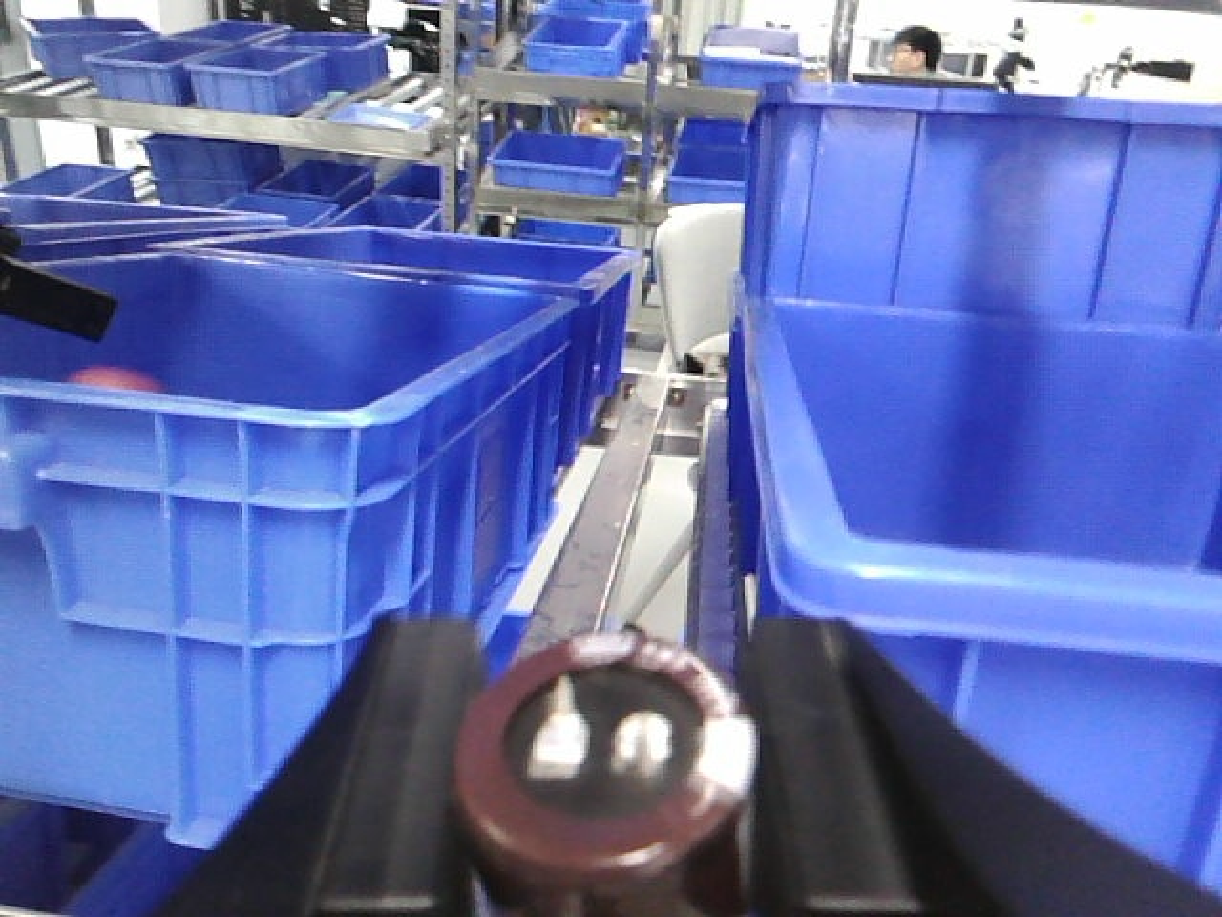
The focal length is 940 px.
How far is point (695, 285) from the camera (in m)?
1.68
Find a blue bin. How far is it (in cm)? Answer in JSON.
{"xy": [337, 467], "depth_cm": 30.8}
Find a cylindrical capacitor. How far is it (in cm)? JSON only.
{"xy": [604, 765], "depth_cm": 8.3}
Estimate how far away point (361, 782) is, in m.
0.08
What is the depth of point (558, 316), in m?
0.60
